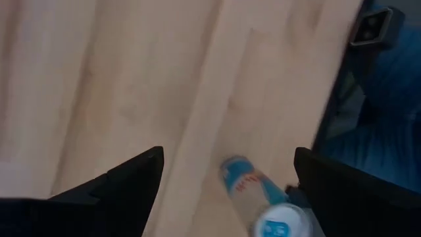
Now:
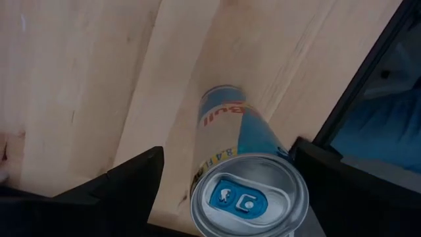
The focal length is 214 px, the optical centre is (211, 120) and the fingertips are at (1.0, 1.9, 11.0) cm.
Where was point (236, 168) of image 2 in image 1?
[271, 213]
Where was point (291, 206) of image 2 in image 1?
[301, 228]
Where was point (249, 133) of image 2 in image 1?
[271, 193]
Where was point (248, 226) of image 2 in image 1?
out of view
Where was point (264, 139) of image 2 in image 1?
[278, 194]
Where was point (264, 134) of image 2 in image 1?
[277, 191]
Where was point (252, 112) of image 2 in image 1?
[265, 179]
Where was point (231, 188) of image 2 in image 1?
[270, 225]
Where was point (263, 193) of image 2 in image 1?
[287, 224]
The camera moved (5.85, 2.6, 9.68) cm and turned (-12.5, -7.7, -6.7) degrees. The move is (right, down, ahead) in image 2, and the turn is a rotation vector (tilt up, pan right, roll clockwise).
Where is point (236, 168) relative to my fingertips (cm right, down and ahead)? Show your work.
Same point in image 1: (271, 213)
Lens distortion: small
Without the rotation = (271, 213) rotated by (12.5, 7.7, 6.7) degrees = (289, 172)
Shift in x = 289 − 236 = 53 px
Pixels from centre = 289 − 211 = 78 px
Depth = (focal length × move right − pixels from centre × move ahead) ÷ shift = (214 × 5.85 − 78 × 9.68) ÷ 53 = (1251.9 − 755.04) ÷ 53 = 496.86 ÷ 53 = 9.4 cm
Right of the camera = (x − centre x) × depth ÷ focal length = (236 − 211) × 9.4 ÷ 214 = 1.1 cm
Down from the camera = (y − centre y) × depth ÷ focal length = (168 − 120) × 9.4 ÷ 214 = 2.1 cm
Offset = (right, down, depth) − fingertips = (1.1, 2.1, 9.4) − (1.0, 1.9, 11.0) = (0.1, 0.2, -1.6) cm
Is that point where the fingertips would close? yes
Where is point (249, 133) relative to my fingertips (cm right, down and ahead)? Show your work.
Same point in image 1: (271, 193)
Lens distortion: small
Without the rotation = (271, 193) rotated by (12.5, 7.7, 6.7) degrees = (293, 154)
Shift in x = 293 − 249 = 44 px
Pixels from centre = 293 − 211 = 82 px
Depth = (focal length × move right − pixels from centre × move ahead) ÷ shift = (214 × 5.85 − 82 × 9.68) ÷ 44 = (1251.9 − 793.76) ÷ 44 = 458.14 ÷ 44 = 10.4 cm
Right of the camera = (x − centre x) × depth ÷ focal length = (249 − 211) × 10.4 ÷ 214 = 1.8 cm
Down from the camera = (y − centre y) × depth ÷ focal length = (133 − 120) × 10.4 ÷ 214 = 0.6 cm
Offset = (right, down, depth) − fingertips = (1.8, 0.6, 10.4) − (1.0, 1.9, 11.0) = (0.8, -1.3, -0.6) cm
Is that point where the fingertips would close? maybe
